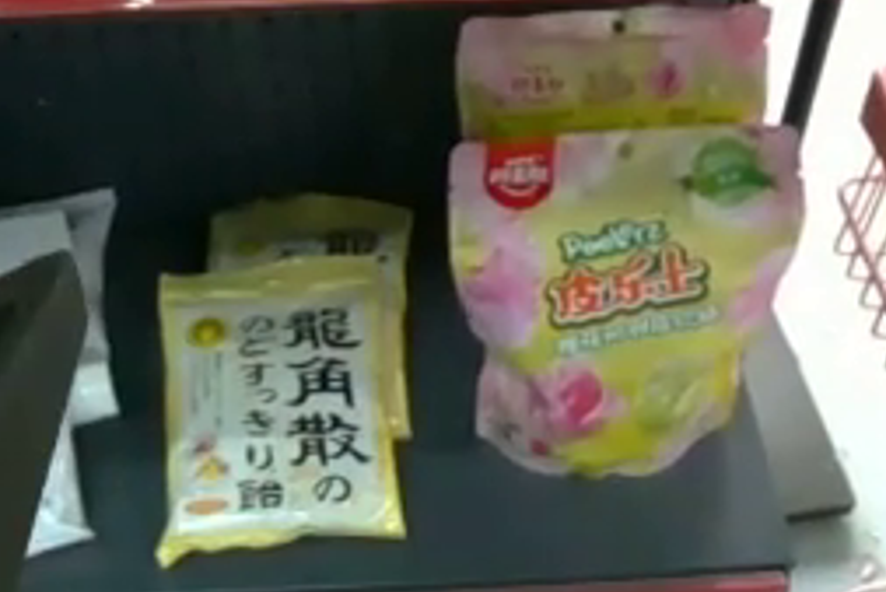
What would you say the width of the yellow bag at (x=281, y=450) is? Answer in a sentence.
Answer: The estimated width of the yellow bag at (x=281, y=450) is 12.1 cm.
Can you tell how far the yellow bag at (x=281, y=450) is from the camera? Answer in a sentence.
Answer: From the viewpoint of this photo, the yellow bag at (x=281, y=450) is 63.3 cm away.
